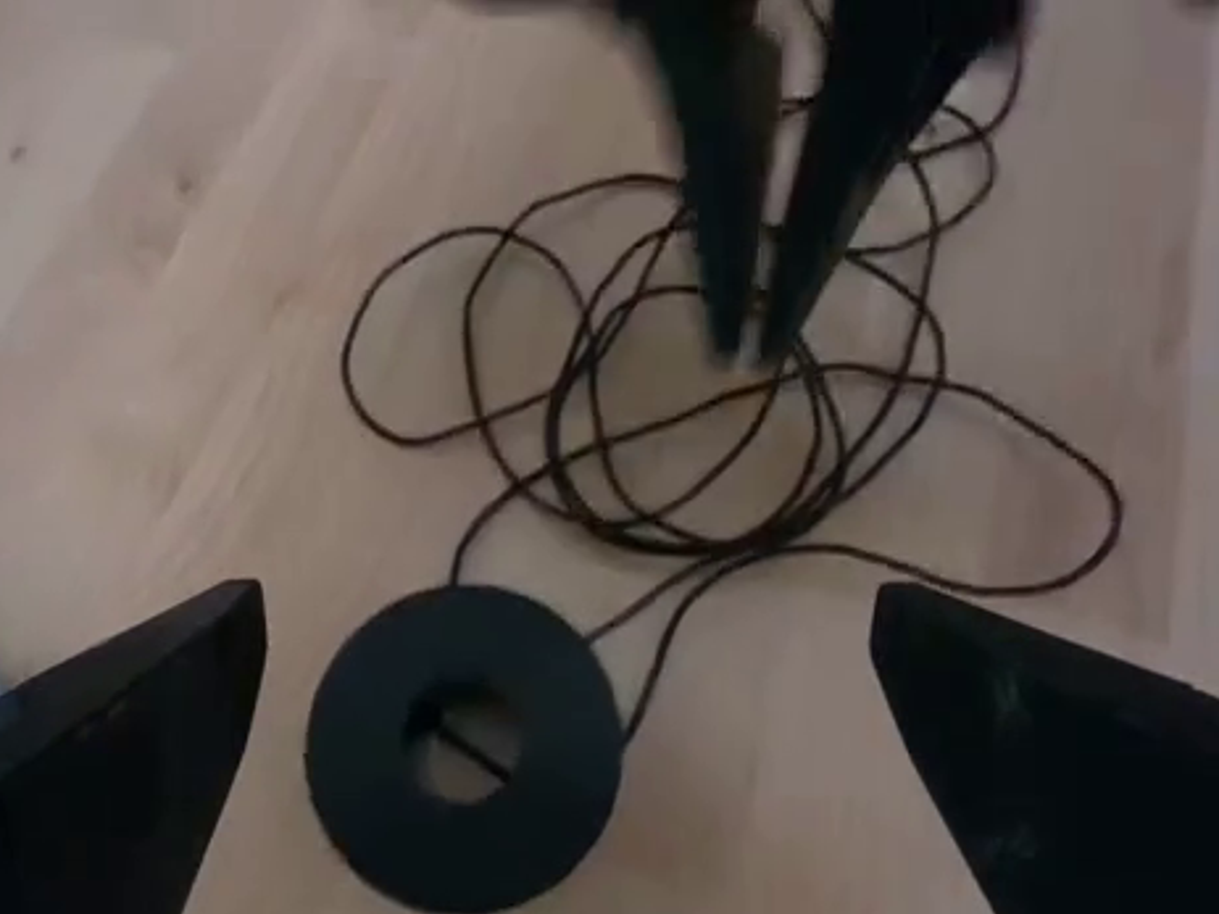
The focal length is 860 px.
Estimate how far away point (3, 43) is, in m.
0.332
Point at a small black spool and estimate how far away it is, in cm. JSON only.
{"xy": [462, 860], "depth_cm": 17.1}
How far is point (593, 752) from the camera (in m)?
0.176
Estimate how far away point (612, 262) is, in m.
0.265
